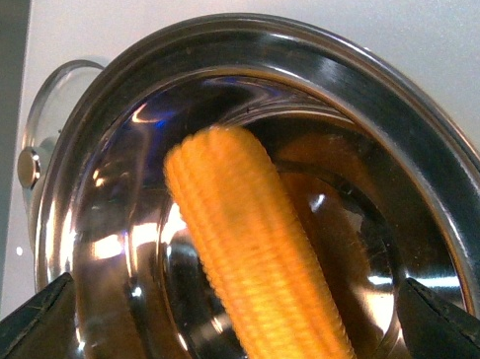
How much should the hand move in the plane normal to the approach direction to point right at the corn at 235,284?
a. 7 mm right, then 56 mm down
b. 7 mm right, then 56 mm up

a

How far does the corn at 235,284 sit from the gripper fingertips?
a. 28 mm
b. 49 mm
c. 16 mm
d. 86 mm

d

